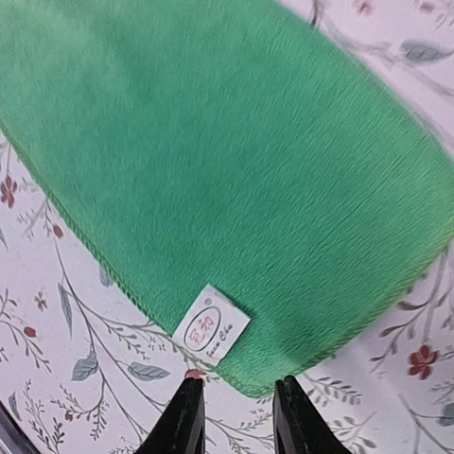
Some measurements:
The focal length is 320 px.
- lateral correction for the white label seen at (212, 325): Left.
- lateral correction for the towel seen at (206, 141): Left.
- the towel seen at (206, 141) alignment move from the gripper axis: Left: 1.3 cm, then up: 6.2 cm.
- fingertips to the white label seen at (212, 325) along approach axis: 4.2 cm.
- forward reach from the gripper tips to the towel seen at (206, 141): 7.8 cm.
